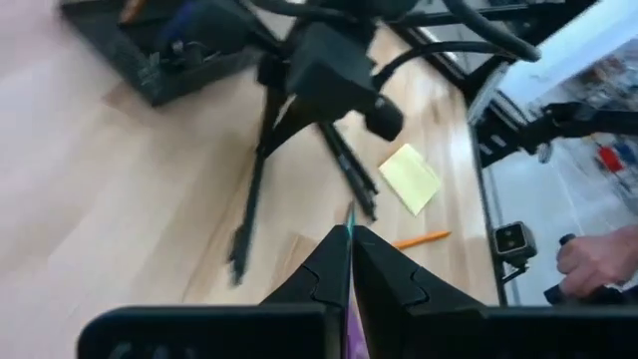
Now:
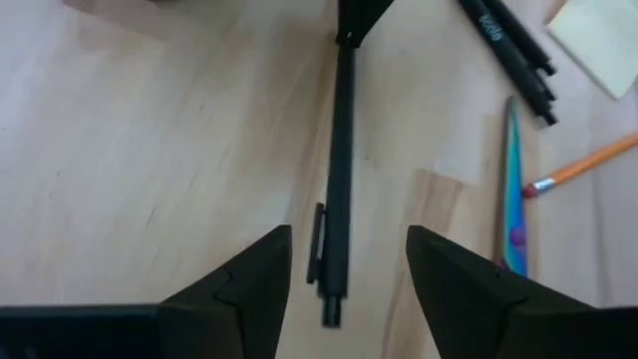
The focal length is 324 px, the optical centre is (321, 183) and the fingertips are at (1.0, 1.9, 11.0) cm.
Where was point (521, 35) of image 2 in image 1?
[361, 169]
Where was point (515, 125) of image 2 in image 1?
[353, 216]
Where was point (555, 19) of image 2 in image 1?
[383, 165]
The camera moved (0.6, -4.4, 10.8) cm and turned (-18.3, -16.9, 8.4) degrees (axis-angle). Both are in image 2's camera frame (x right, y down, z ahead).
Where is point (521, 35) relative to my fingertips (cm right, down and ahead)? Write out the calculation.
Match in image 1: (361, 169)
Lens distortion: small
With the camera's turn undone = (361, 169) rotated by (18.3, 16.9, -8.4) degrees = (461, 39)
Parallax in x = 461 - 521 = -60 px
Pixels from centre = 461 - 321 = 140 px
Depth = (focal length · move right - pixels from centre · move ahead) / parallax = (324 · 0.6 - 140 · 10.8) / (-60) = (194.4 - 1512) / (-60) = -1317.6 / (-60) = 22.0 cm
Right of the camera ≈ 13.8 cm
Down from the camera ≈ -10.2 cm
Offset = (right, down, depth) - fingertips = (13.8, -10.2, 22.0) - (1.0, 1.9, 11.0) = (12.8, -12.1, 11.0) cm
Is that point where the fingertips would close? no
